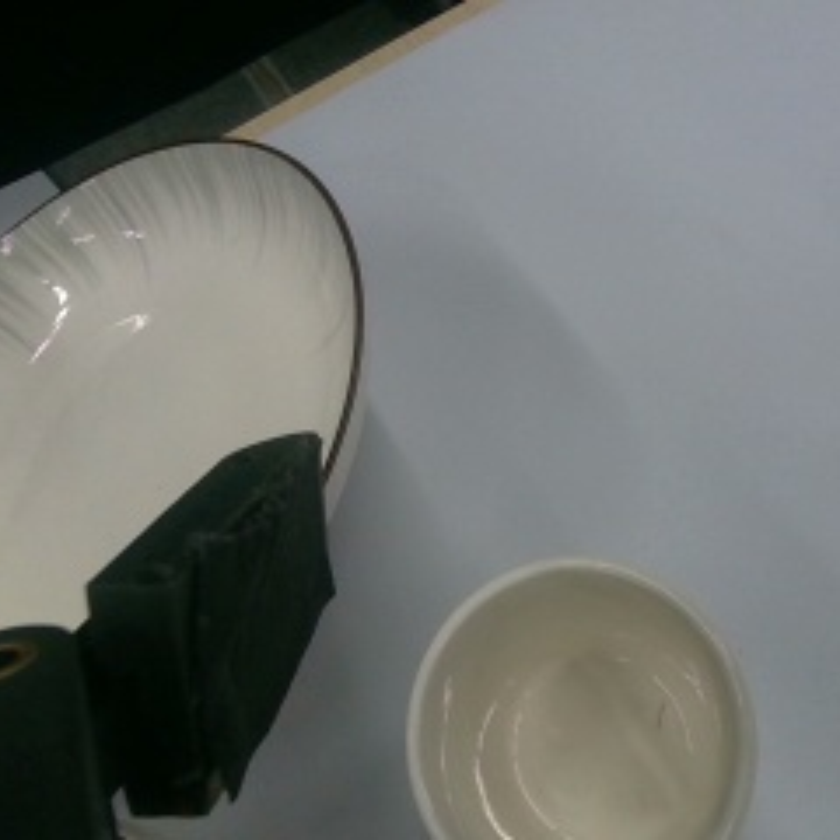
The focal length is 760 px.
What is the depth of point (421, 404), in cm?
24.9
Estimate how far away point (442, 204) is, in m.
0.287
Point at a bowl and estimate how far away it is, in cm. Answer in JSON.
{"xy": [579, 712], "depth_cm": 19.5}
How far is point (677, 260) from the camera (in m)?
0.258
